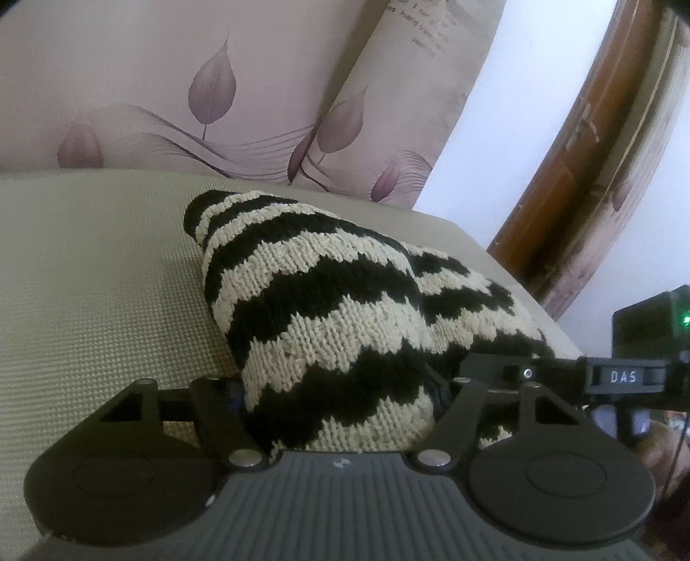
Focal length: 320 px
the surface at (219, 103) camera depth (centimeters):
29.3
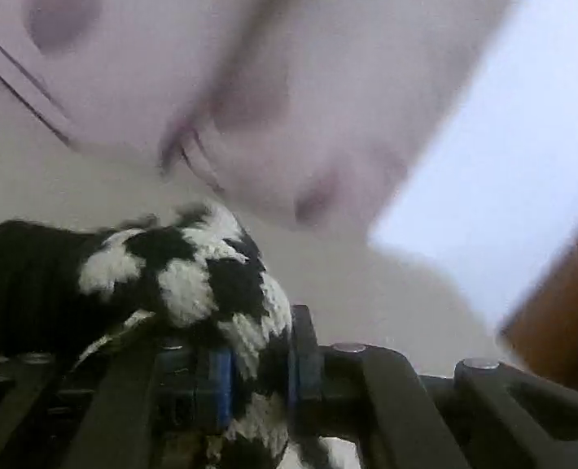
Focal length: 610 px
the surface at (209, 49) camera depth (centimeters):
44.2
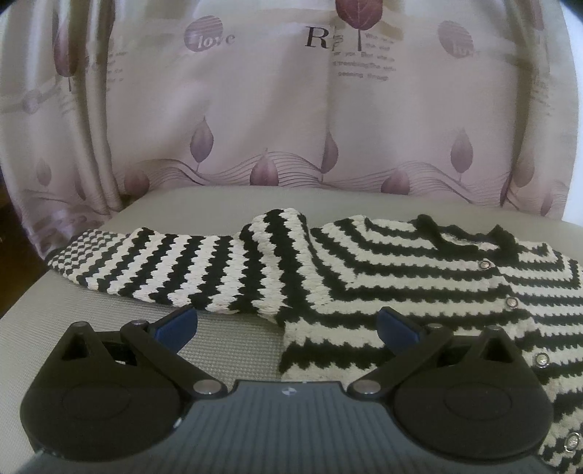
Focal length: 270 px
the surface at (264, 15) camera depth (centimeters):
35.9
